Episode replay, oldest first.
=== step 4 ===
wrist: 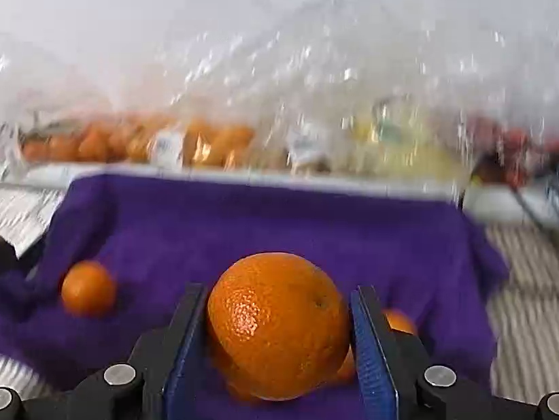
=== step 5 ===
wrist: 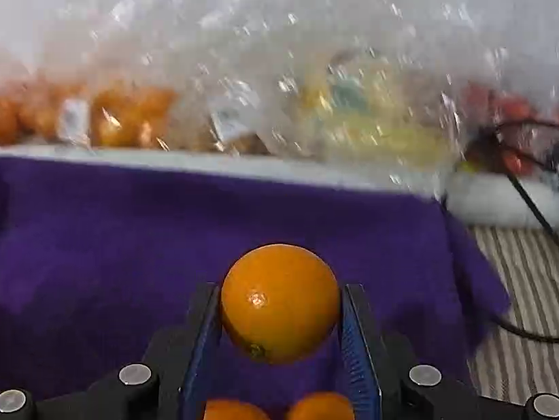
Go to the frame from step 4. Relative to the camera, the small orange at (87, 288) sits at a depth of 10.5 inches.
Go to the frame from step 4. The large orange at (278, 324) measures 1.5 inches across.
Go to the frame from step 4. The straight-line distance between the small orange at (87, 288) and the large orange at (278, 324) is 8.6 inches.
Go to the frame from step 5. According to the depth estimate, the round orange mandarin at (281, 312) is 4.0 inches from the camera.
